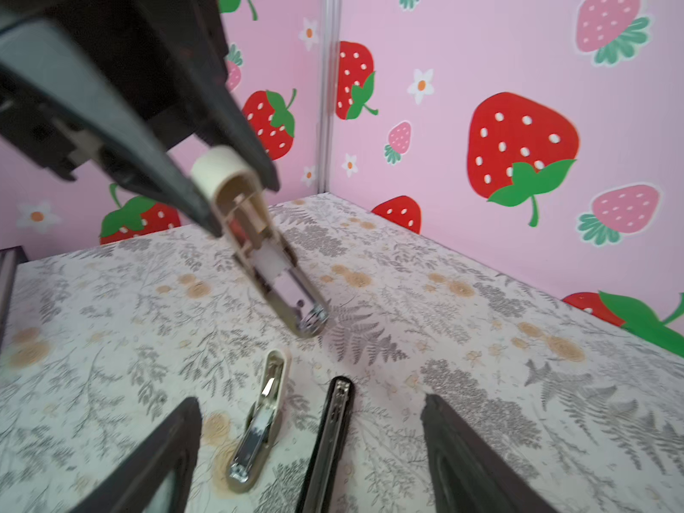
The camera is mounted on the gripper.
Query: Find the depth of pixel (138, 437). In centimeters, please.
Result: 25.5 centimeters or so.
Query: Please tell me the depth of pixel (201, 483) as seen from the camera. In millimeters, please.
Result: It's roughly 235 millimeters from the lens.
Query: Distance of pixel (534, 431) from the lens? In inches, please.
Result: Depth: 12.4 inches.
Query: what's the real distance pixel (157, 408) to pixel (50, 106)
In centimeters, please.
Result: Roughly 29.6 centimeters.
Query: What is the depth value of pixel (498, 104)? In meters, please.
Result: I'd estimate 0.538 meters.
